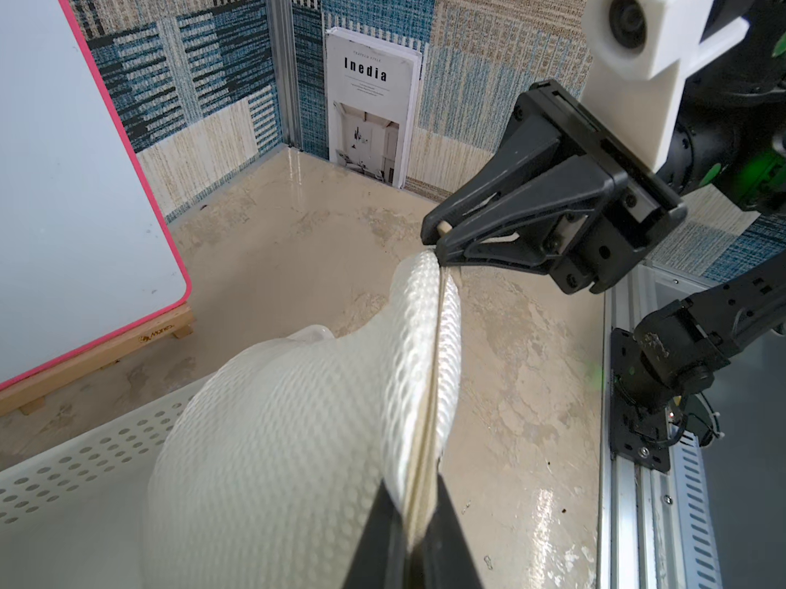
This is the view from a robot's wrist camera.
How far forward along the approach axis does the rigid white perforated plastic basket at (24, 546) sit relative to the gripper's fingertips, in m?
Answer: 0.123 m along the approach axis.
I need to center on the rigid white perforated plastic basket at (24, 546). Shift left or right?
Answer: Looks like left.
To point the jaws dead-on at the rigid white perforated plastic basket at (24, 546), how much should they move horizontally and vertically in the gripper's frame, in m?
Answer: It's 0.333 m left and 0.243 m down in the gripper's frame.
